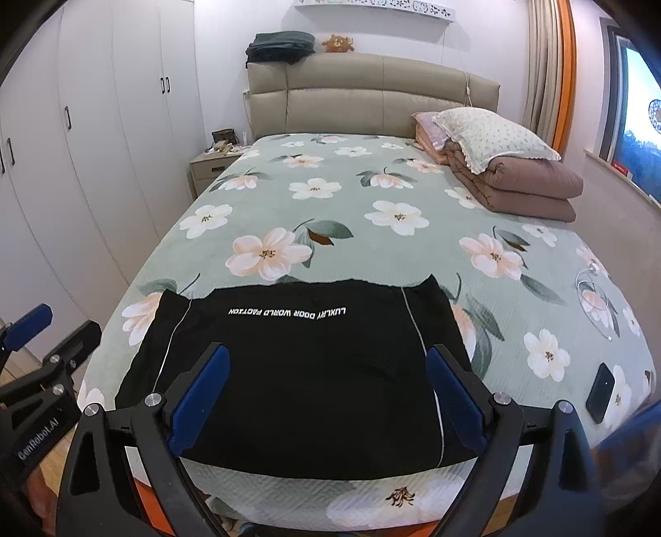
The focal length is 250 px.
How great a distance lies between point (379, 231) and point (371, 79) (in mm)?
1424

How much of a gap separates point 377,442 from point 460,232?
64.9 cm

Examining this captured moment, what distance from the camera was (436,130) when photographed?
121.4cm

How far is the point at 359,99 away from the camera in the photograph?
146.2 cm

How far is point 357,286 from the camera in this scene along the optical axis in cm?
41.2

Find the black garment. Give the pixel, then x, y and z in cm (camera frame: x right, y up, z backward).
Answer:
[297, 372], at (-4.3, -13.2, -32.3)

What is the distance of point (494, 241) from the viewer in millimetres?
675

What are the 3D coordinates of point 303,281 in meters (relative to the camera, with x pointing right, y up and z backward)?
(-0.056, -0.015, -0.539)

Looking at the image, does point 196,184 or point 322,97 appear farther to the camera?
point 196,184

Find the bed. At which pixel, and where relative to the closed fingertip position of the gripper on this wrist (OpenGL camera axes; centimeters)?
[372, 198], offset (14.8, 29.9, -72.1)

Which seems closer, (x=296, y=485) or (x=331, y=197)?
(x=296, y=485)

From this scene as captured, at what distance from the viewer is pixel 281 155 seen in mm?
1244

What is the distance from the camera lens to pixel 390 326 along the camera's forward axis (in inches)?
14.48

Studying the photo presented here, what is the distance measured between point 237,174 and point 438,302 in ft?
3.411

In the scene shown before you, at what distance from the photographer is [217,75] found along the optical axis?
147.1 centimetres

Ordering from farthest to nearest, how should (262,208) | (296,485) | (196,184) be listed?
(196,184) > (262,208) > (296,485)

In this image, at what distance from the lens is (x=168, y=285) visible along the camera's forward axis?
0.540 meters

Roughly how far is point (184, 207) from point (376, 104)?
1.634 meters

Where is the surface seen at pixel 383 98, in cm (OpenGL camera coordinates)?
(38.5, 124.0, -144.4)
